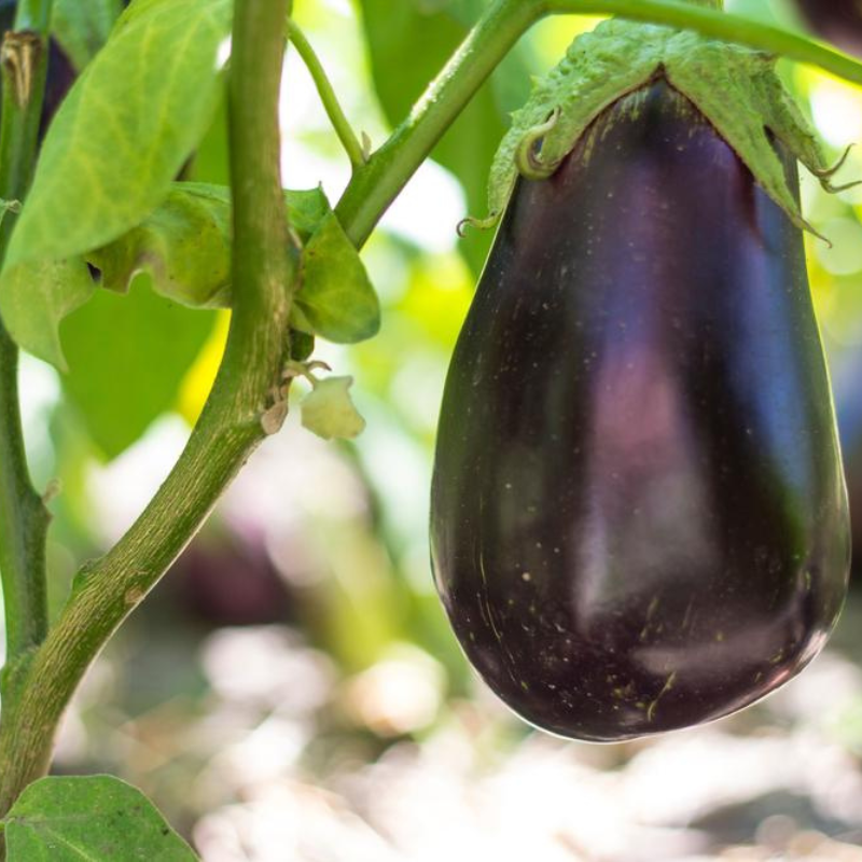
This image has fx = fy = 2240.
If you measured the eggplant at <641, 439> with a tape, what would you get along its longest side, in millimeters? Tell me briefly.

In real life, the eggplant at <641, 439> is about 153mm long.

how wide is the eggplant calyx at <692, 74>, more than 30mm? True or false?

True

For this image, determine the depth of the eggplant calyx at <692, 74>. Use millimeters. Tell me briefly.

In camera coordinates, the eggplant calyx at <692, 74> has a depth of 544mm.

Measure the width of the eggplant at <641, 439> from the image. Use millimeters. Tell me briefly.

The real width of the eggplant at <641, 439> is roughly 92mm.

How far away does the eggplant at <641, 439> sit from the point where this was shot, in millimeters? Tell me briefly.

Along the camera's viewing axis, the eggplant at <641, 439> is 516mm out.

